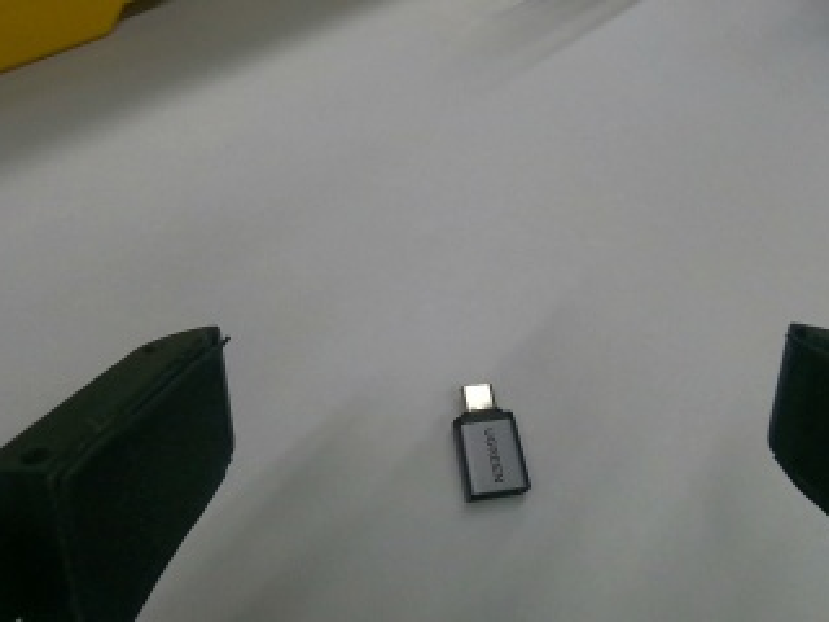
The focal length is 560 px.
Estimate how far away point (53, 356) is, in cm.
13.2
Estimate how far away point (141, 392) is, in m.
0.068
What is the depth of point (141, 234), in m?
0.153
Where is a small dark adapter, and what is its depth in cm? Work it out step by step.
Pixel: (488, 436)
Endpoints: (480, 384), (498, 496)
Apparent size = sqrt((498 - 480)**2 + (496 - 384)**2) = 113 px
Physical size ~ 2.7 cm
Distance = focal length * physical size / apparent size = 560 * 2.7 / 113 = 13.4 cm
